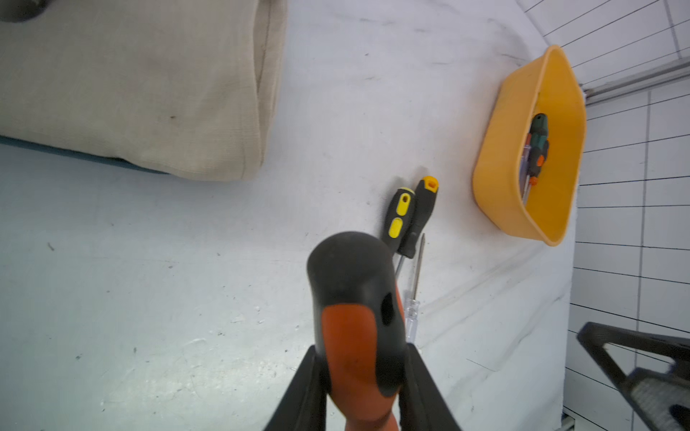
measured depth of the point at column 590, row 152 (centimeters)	59
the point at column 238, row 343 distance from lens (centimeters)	18
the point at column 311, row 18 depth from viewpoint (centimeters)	21
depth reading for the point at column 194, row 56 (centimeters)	15
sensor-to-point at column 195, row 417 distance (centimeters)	17
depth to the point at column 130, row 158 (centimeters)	13
